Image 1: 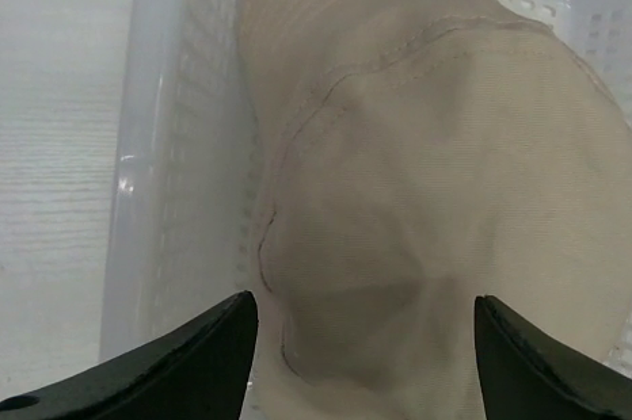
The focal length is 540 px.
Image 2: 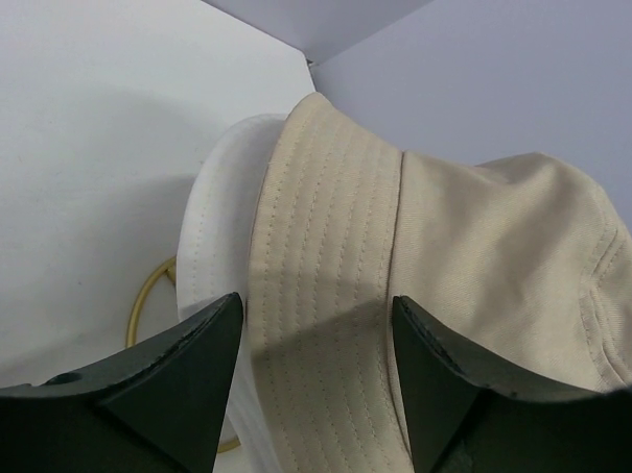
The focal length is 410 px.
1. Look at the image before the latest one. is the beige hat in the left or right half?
right
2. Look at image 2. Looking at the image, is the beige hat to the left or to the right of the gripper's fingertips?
right
